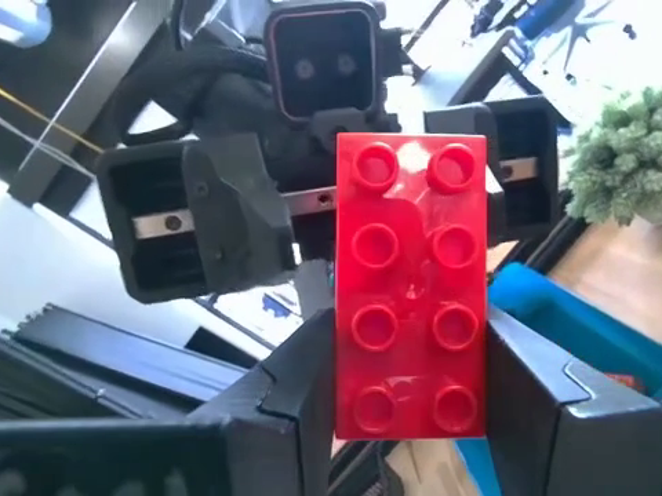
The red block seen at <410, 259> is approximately 3.1 cm in width.
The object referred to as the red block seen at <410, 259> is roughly 6.3 cm long.
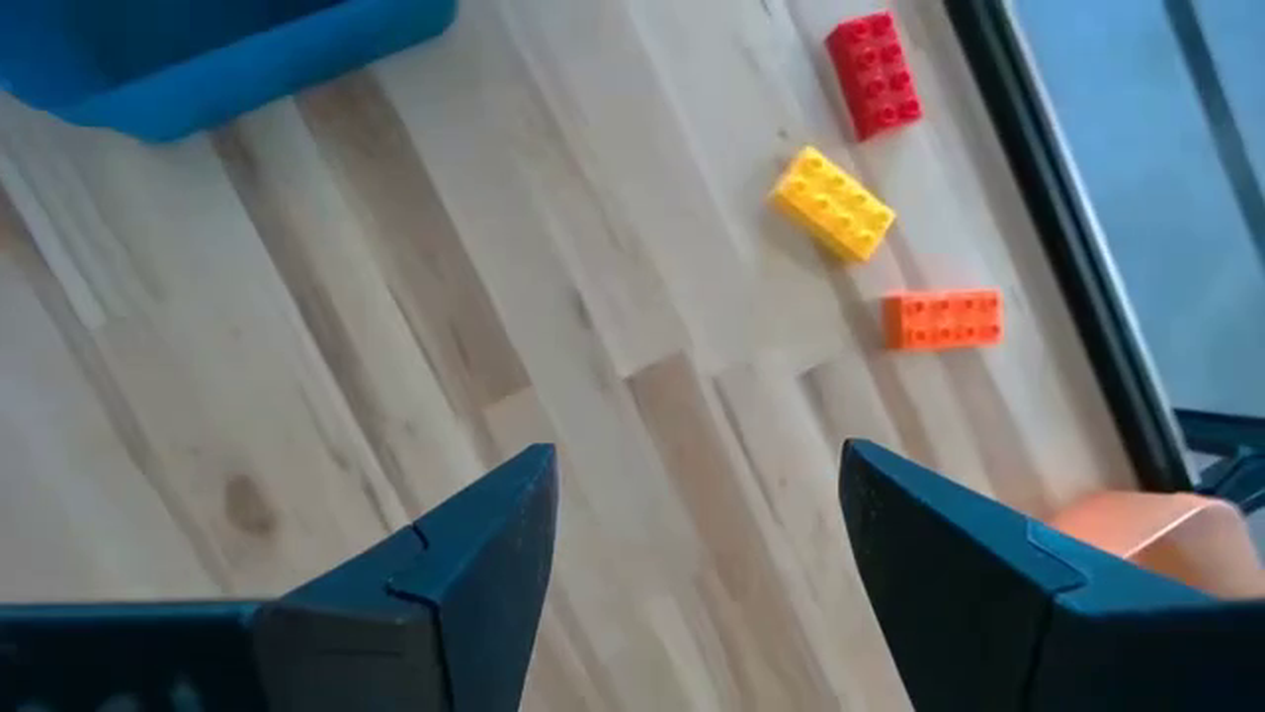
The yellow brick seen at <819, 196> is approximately 3.5 cm in width.
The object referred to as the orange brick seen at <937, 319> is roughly 6.8 cm long.
